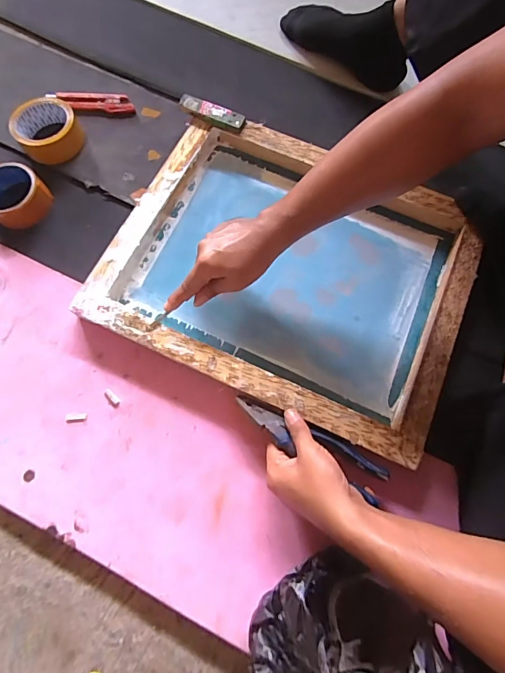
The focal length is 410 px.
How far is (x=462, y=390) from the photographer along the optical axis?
525 mm

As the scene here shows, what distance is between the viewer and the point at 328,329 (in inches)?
22.26

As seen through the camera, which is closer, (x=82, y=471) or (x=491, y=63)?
(x=491, y=63)

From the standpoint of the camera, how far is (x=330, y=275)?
570 millimetres

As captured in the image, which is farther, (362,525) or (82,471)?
(82,471)

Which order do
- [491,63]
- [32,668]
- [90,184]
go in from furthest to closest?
1. [90,184]
2. [32,668]
3. [491,63]

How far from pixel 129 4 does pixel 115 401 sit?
0.699 m

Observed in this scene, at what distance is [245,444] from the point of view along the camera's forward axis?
0.545 meters

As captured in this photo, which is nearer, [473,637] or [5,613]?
[473,637]

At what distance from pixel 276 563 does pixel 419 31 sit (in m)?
0.674

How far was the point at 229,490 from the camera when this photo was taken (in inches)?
21.02

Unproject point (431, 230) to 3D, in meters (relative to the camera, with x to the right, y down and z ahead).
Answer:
(0.271, -0.162, 0.577)

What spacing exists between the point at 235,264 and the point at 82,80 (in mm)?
472

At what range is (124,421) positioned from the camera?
21.72 inches

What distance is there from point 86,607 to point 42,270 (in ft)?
1.362

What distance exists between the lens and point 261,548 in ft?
1.704

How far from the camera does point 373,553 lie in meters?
0.403

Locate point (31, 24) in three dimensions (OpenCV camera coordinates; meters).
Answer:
(-0.395, -0.562, 0.671)

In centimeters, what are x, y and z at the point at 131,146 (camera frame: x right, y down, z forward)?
(-19.1, -30.5, 61.7)

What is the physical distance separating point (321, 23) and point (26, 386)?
27.88 inches

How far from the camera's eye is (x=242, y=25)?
655mm

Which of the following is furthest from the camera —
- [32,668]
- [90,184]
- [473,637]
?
[90,184]

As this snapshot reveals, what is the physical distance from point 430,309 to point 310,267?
0.177 meters
